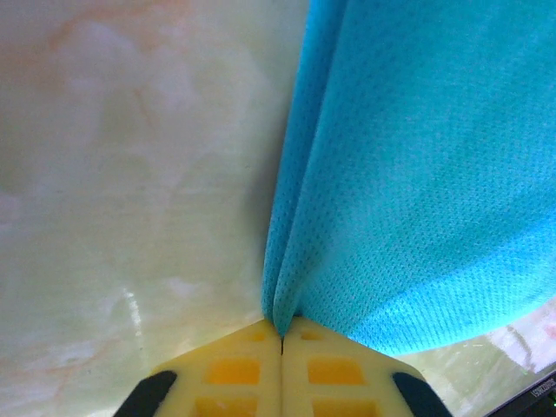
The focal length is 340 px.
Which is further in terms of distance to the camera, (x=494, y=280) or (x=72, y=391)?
(x=494, y=280)

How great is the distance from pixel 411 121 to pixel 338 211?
0.090 feet

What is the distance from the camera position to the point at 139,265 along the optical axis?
0.065 m

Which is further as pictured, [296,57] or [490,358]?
[490,358]

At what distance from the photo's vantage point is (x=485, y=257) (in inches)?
4.84

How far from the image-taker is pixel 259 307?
0.285 feet

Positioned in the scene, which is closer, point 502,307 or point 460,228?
point 460,228

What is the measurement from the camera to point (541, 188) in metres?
0.117

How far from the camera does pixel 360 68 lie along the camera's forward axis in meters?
0.068

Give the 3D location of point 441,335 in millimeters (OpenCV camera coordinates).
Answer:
(64, 50, 132)

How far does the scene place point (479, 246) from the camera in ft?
0.391

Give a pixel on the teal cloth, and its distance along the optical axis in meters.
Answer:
(417, 174), 0.091 meters

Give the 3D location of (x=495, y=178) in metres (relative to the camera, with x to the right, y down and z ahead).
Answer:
(0.068, -0.009, 0.106)

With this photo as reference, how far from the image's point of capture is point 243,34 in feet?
0.178

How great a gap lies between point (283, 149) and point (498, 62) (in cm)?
6.1

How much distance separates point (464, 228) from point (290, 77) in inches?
3.26

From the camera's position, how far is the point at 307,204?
0.076 metres

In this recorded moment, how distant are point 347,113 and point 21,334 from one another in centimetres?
7.5
